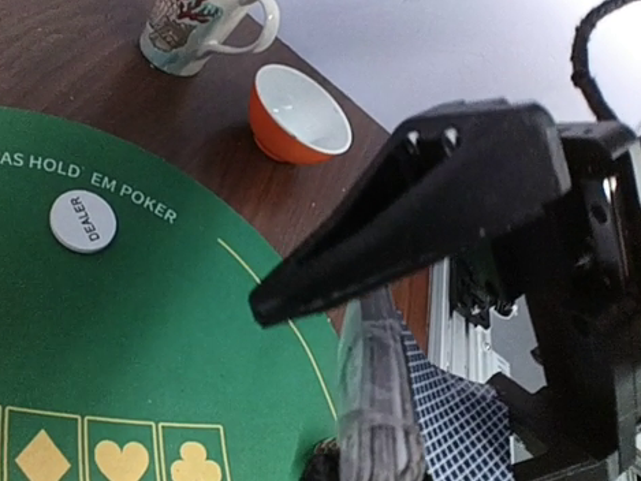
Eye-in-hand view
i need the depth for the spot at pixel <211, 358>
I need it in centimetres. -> 29.5
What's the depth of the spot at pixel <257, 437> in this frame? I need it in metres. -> 0.282
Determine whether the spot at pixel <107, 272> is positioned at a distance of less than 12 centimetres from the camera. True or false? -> False
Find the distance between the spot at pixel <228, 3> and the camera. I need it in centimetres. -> 36.5
